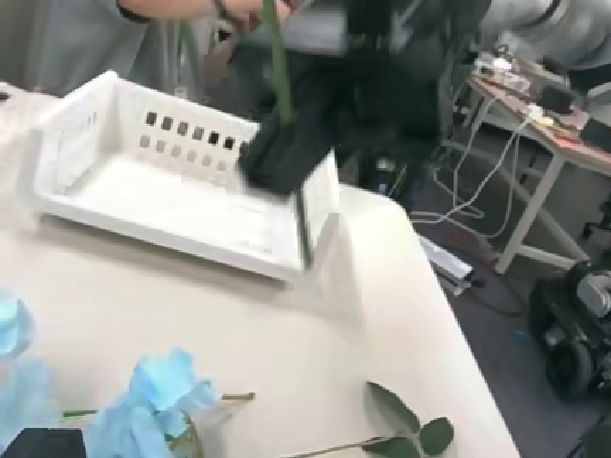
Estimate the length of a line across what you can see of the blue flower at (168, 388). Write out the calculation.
Physical size ≈ 4.1 cm
Edge pixels: (150, 406), (193, 365)
Size in pixels = √((193 − 150)² + (406 − 365)²) = 59 px
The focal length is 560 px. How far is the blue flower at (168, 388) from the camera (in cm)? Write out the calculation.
Distance = focal length × physical size / size in pixels = 560 × 4.1 / 59 = 38.9 cm
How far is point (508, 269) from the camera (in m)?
2.893
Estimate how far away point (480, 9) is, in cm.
32.2
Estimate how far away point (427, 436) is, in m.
0.546
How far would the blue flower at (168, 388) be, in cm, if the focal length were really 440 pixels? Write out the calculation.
Distance = focal length × physical size / size in pixels = 440 × 4.1 / 59 = 30.6 cm
